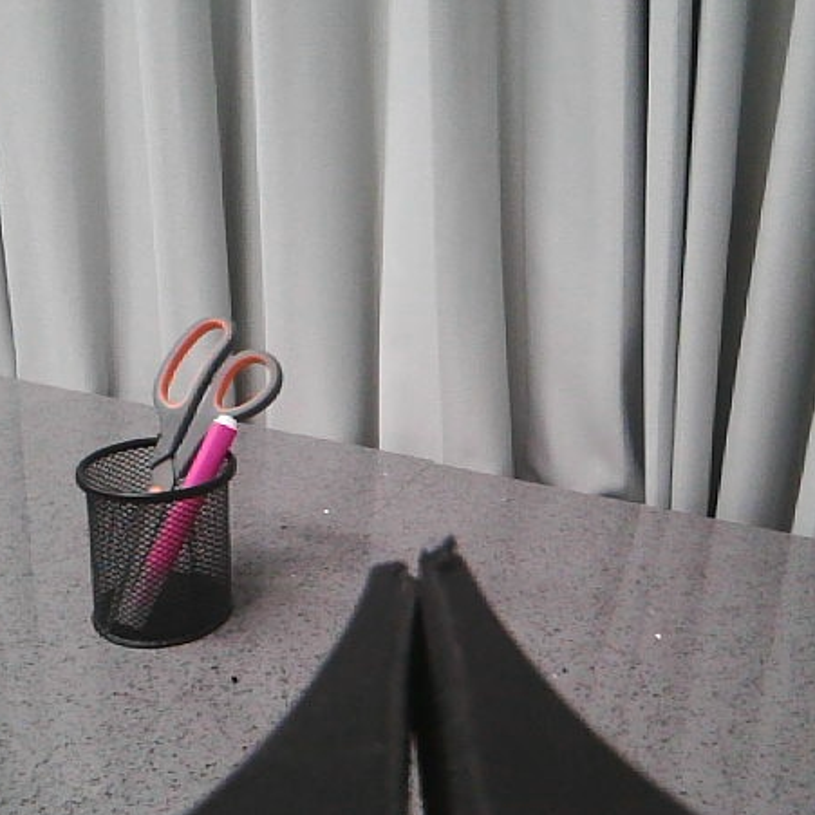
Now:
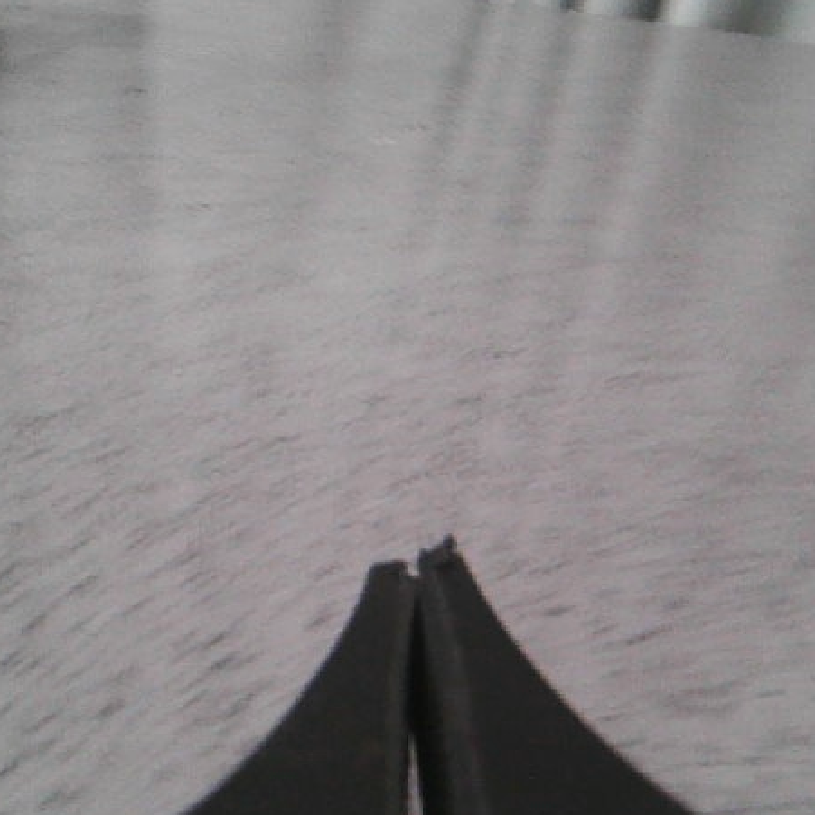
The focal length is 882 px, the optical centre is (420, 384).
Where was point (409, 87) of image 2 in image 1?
[561, 619]
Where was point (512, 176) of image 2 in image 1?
[634, 733]
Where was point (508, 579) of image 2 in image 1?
out of view
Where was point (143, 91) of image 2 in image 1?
hidden
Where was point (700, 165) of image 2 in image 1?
[797, 725]
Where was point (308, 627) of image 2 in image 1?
out of view
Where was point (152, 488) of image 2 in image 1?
out of view
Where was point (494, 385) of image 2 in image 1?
out of view
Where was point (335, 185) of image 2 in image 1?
hidden
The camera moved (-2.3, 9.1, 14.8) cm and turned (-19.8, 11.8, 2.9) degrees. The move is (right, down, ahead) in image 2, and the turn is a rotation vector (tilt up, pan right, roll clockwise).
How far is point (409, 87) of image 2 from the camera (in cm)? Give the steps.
In image 1: (561, 619)
Lens distortion: small
With the camera's turn undone = (561, 619) rotated by (19.8, -11.8, -2.9) degrees = (379, 304)
Parallax in y = 304 − 87 = 217 px
Pixels from centre = 304 − 384 = -80 px
Depth = (focal length × move down − pixels from centre × move ahead) ÷ parallax = (882 × 9.1 − (-80) × 14.8) ÷ 217 = (8026.2 − (-1184)) ÷ 217 = 9210.2 ÷ 217 = 42.4 cm
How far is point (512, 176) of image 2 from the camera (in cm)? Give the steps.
In image 1: (634, 733)
Lens distortion: small
With the camera's turn undone = (634, 733) rotated by (19.8, -11.8, -2.9) degrees = (447, 400)
Parallax in y = 400 − 176 = 224 px
Pixels from centre = 400 − 384 = 16 px
Depth = (focal length × move down − pixels from centre × move ahead) ÷ parallax = (882 × 9.1 − 16 × 14.8) ÷ 224 = (8026.2 − 236.8) ÷ 224 = 7789.4 ÷ 224 = 34.8 cm
